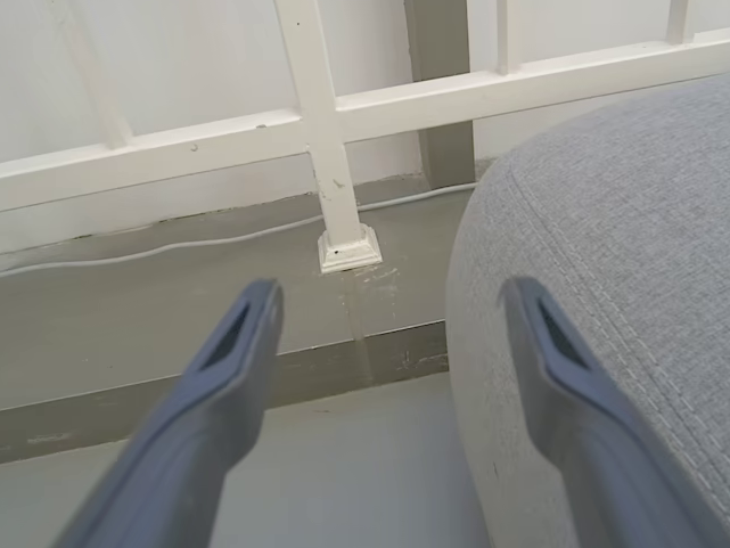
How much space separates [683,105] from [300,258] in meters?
0.49

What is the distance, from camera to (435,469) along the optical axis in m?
0.51

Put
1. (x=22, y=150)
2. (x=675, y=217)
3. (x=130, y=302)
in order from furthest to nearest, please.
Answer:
(x=22, y=150) > (x=130, y=302) > (x=675, y=217)

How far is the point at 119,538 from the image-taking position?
63 millimetres

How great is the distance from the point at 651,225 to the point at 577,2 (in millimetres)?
663

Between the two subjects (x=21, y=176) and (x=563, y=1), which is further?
(x=563, y=1)

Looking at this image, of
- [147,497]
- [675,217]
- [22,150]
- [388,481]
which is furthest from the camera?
[22,150]

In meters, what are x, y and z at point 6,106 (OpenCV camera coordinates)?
(-0.489, -0.228, 0.745)

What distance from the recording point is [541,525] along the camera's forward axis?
22.6cm

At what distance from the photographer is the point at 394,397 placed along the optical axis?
58.0 centimetres

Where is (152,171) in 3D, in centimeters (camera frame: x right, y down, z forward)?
(-21.7, -10.5, 56.6)

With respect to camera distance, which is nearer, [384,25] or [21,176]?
[21,176]

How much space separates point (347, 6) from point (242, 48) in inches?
6.09

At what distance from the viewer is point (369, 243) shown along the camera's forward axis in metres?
0.66

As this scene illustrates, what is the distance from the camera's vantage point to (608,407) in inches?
3.07

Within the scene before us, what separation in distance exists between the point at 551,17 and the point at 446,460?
1.969 feet

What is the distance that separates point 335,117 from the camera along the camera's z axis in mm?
562

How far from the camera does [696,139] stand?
0.23 metres

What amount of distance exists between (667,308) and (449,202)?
1.852 ft

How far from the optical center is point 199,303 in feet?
2.12

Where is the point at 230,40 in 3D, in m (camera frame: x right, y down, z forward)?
(-0.180, -0.313, 0.733)

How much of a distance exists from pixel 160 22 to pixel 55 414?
1.615 feet

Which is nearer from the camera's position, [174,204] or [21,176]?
[21,176]
